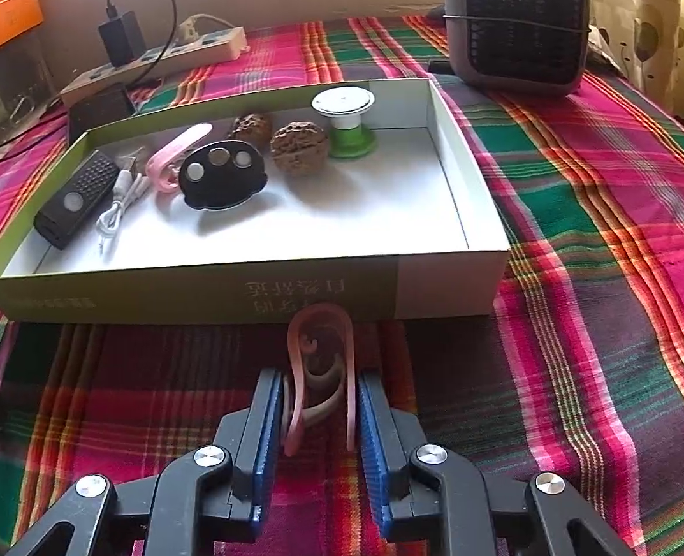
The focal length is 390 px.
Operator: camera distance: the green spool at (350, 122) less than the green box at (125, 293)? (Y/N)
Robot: N
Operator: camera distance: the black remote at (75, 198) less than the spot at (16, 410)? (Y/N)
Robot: N
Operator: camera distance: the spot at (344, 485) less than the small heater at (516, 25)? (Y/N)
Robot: Y
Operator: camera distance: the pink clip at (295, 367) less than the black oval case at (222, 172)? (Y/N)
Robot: Y
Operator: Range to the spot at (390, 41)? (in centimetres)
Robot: Approximately 38.1 centimetres.
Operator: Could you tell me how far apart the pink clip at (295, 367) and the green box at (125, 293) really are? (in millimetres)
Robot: I get 73 millimetres.
